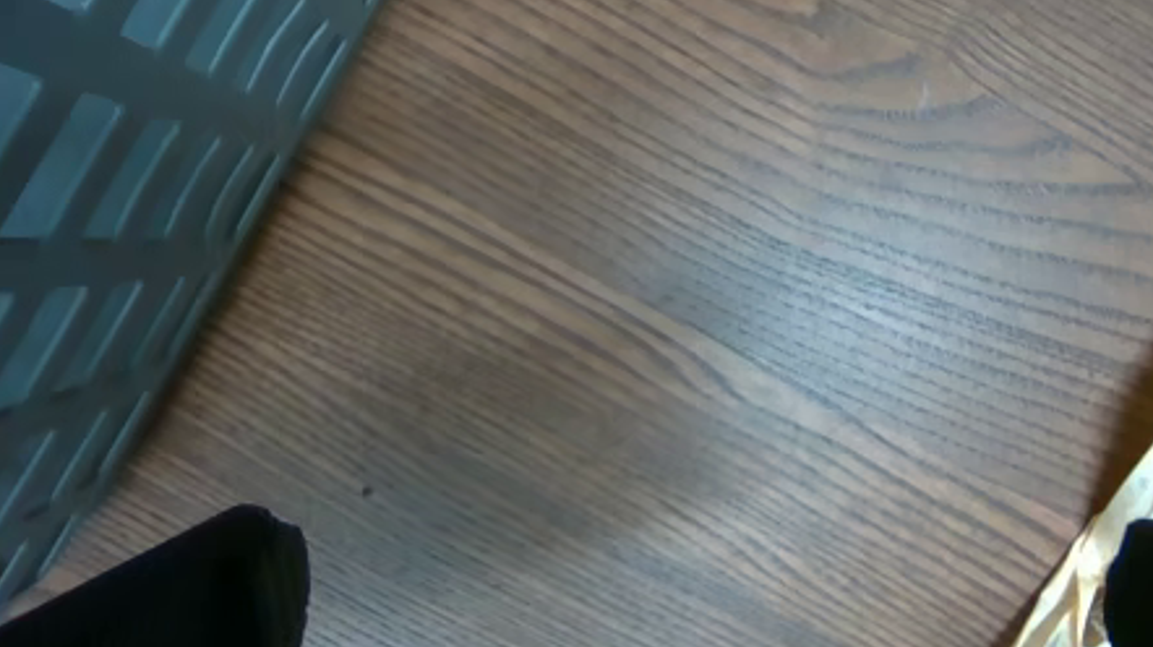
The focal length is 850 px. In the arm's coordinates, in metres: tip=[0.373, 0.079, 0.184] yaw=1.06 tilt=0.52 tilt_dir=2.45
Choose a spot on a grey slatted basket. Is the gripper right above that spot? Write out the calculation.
Grey slatted basket: at (32, 16)
Going straight down, the gripper lands at: (638, 387)
Offset right in the image ≈ -0.091 m
Offset up in the image ≈ 0.068 m
Image right, in the arm's axes = (cos(yaw), sin(yaw)) = (cos(1.06), sin(1.06)) = (0.489, 0.872)
Image up, in the arm's axes = (-sin(yaw), cos(yaw)) = (-0.872, 0.489)
Move = offset right × image right + offset up × image up = -0.091 × (0.489, 0.872) + 0.068 × (-0.872, 0.489) = (-0.104, -0.046) m
Target = tip + move = (0.373, 0.079) + (-0.104, -0.046) = (0.269, 0.033) m
Distance to move = √((-0.104)² + (-0.046)²) = 0.114 m
Lined up (within 0.02 m)? 0.114 ≥ 0.02, so no
